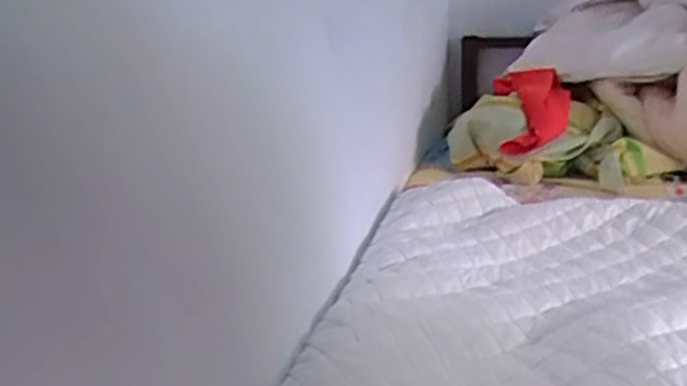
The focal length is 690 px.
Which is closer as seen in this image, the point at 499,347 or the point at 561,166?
the point at 499,347

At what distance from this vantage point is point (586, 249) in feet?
3.93

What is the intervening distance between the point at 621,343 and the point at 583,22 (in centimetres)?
110.1

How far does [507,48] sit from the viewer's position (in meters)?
2.20

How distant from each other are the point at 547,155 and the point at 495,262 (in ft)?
1.55

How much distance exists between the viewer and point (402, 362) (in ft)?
2.73

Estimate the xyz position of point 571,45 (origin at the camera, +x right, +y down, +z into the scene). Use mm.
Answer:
(572, -370, 1730)

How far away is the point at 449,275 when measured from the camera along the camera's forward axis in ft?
3.46

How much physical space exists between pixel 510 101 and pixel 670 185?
0.43 meters

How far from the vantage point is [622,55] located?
1655 mm

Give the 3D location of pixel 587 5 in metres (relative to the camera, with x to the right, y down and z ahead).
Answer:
(0.627, -0.482, 1.770)

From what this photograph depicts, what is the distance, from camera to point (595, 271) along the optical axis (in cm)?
111.3

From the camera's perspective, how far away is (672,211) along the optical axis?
125.6cm

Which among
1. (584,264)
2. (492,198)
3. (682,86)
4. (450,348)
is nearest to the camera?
(450,348)

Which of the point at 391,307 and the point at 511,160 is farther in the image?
the point at 511,160

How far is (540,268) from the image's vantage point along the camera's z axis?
1.12 meters

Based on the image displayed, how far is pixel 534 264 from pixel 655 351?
11.59 inches

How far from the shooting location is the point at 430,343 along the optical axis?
882mm

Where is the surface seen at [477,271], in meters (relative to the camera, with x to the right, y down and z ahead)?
(0.212, 0.125, 1.090)

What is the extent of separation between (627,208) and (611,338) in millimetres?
468

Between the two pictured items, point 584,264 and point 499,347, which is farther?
point 584,264

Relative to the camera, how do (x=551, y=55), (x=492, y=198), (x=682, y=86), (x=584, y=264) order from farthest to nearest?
(x=551, y=55)
(x=682, y=86)
(x=492, y=198)
(x=584, y=264)

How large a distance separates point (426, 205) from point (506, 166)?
292 millimetres
